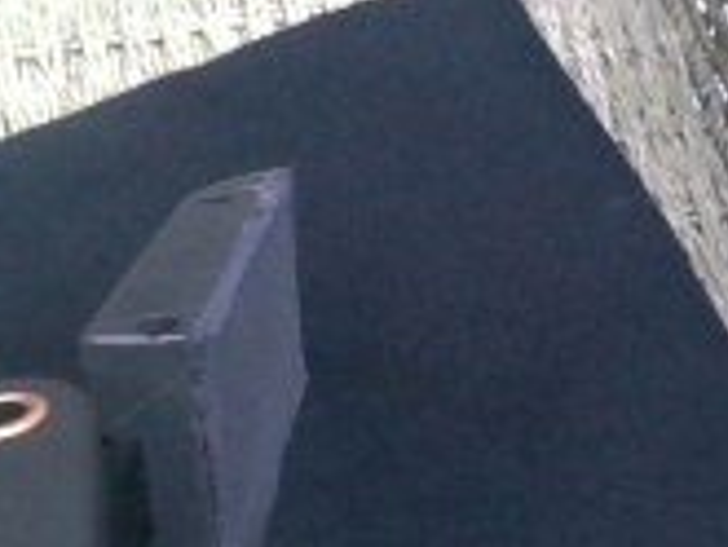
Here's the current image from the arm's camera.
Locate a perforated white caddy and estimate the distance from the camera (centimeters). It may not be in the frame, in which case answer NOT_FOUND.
NOT_FOUND
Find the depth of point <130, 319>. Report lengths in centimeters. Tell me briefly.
Maybe 8.4 cm.
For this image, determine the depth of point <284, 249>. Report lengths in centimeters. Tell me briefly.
About 10.8 cm from the camera.
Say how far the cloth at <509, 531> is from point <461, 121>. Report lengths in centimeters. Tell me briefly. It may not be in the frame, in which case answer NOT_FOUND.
Around 9.4 cm, point to point.
